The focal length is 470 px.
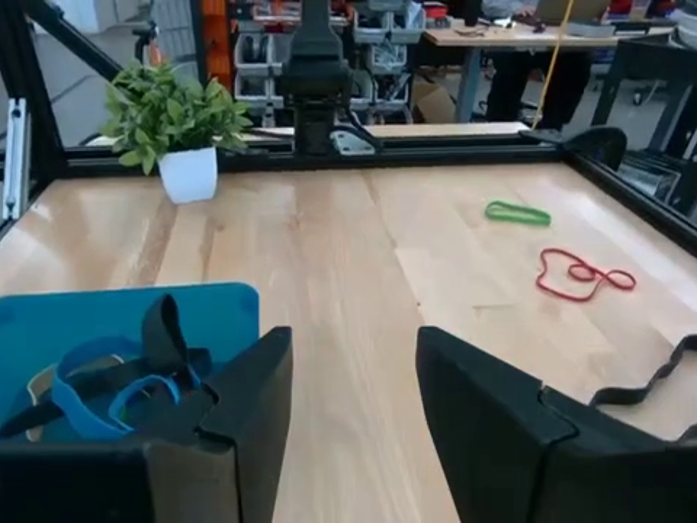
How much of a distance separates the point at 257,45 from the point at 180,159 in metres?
1.74

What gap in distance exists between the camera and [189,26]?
224.4cm

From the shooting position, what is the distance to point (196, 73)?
234.3cm

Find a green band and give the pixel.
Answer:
(519, 217)

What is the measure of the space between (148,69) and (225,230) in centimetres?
18.7

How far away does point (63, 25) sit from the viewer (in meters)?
0.51

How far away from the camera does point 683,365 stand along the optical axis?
368 mm

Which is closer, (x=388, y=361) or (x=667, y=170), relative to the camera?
(x=388, y=361)

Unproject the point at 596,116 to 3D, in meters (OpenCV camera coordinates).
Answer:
(0.903, -0.531, 1.813)

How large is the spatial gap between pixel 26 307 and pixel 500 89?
2.65 metres

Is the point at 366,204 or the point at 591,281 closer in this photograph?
the point at 591,281

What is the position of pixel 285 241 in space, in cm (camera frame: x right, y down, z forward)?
(-6.7, -2.0, 49.1)

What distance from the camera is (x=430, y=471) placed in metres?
0.28

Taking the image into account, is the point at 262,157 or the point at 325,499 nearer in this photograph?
the point at 325,499

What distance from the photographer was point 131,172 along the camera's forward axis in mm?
612

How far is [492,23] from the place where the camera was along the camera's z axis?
2.37 metres

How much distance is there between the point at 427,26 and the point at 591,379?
2.17 metres

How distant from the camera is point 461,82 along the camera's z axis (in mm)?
2473
